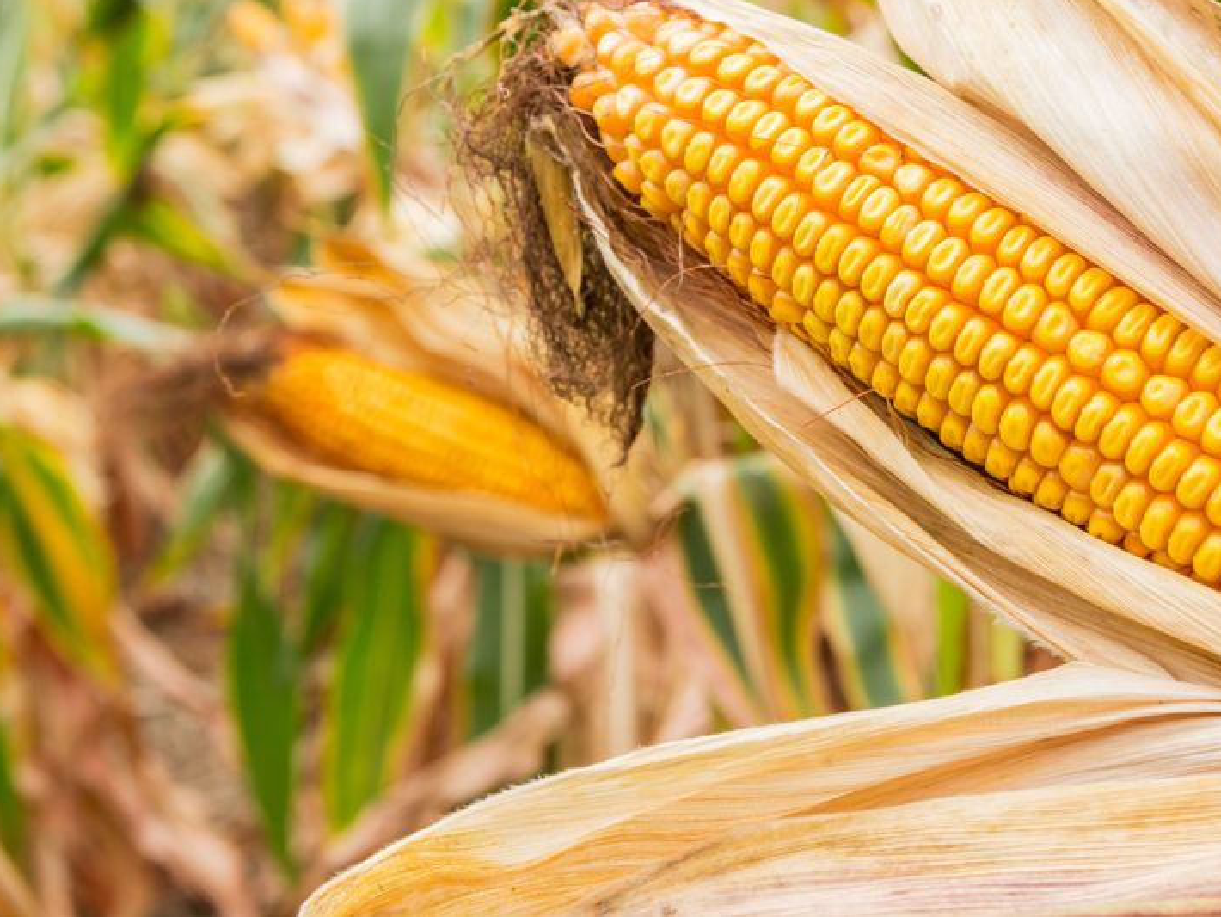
Prompt: Give me a length estimate for the withered husk tip at (525,222). (in cm) Leave out the unit.
Response: 7.5

Prompt: Tell me which of the withered husk tip at (525,222) and the corn cob at (1046,360) is more distant from the lens.
Response: withered husk tip

Prompt: If you measured straight from the corn cob at (1046,360) to the withered husk tip at (525,222) with a ruler, what would you get in cm? Leave out the unit.
Response: 9.3

